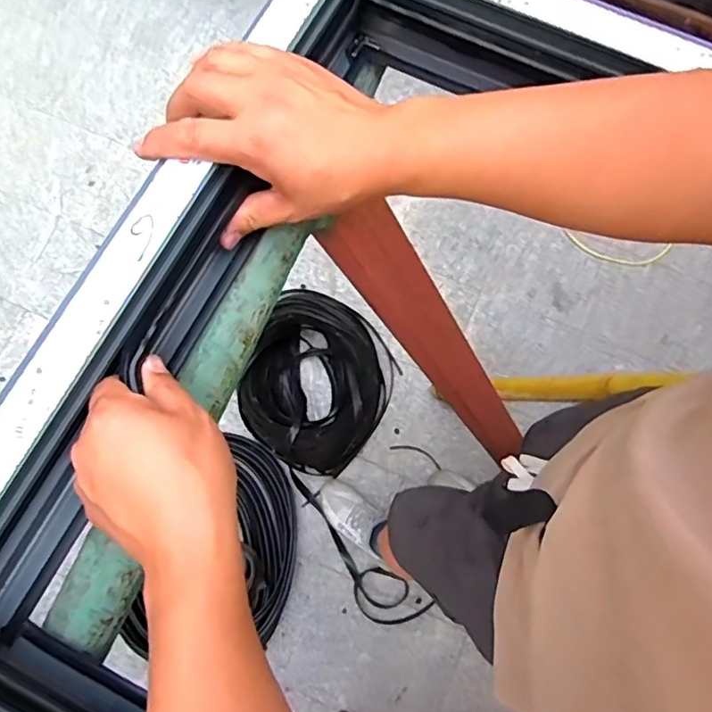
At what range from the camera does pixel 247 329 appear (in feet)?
1.433

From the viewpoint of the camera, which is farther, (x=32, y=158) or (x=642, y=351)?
(x=32, y=158)

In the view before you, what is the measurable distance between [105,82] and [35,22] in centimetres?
34.8

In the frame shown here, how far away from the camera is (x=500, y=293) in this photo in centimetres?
159.5

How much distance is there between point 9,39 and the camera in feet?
5.914

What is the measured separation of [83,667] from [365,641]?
43.28 inches

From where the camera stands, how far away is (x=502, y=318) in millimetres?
1557

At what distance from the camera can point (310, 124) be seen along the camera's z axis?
1.210 ft

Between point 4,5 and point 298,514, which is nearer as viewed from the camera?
point 298,514

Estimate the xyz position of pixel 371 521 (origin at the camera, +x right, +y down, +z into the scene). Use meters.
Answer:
(0.038, 0.401, 1.289)

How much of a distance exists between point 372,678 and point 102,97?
186.1cm

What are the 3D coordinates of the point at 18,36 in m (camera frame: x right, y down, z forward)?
(-1.096, -1.036, 1.808)

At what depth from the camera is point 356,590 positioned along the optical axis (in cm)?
134.4

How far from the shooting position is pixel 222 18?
184.2 centimetres

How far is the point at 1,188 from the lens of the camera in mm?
1663

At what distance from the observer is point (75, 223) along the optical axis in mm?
1629

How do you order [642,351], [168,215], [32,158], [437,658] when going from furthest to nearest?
[32,158]
[642,351]
[437,658]
[168,215]

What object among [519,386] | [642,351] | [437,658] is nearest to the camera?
[519,386]

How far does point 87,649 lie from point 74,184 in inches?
64.09

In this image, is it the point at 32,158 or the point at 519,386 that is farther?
the point at 32,158

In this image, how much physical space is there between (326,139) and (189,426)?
21.0 centimetres

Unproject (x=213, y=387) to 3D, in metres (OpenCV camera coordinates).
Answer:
(-0.111, 0.025, 0.422)

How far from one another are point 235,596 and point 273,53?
1.155 feet
